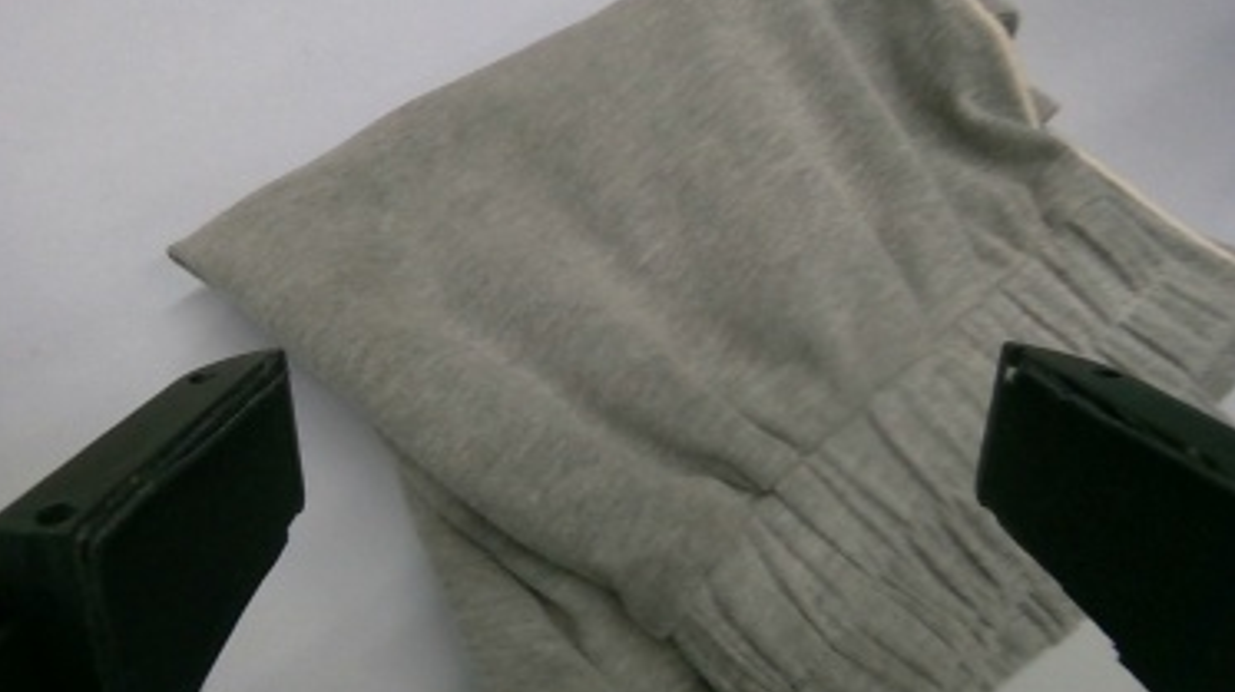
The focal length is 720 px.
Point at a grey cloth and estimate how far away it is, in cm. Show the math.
Position in the image: (657, 273)
Opposite edges: (556, 35), (1005, 675)
Apparent size = sqrt((1005 - 556)^2 + (675 - 35)^2) = 782 px
Physical size ≈ 19.3 cm
Depth = focal length * physical size / apparent size = 720 * 19.3 / 782 = 17.8 cm
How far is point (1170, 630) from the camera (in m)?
0.067
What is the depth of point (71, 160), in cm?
20.3
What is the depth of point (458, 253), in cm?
17.9
